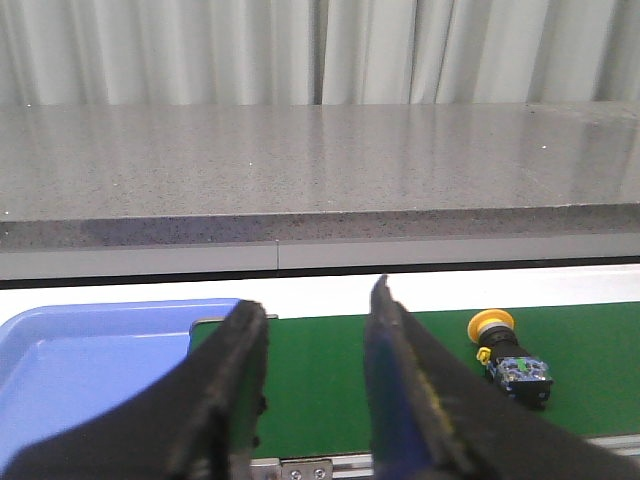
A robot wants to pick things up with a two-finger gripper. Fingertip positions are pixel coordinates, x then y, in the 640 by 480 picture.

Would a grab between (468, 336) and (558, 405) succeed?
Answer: No

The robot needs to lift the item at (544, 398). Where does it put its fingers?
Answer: [[459, 359], [551, 364]]

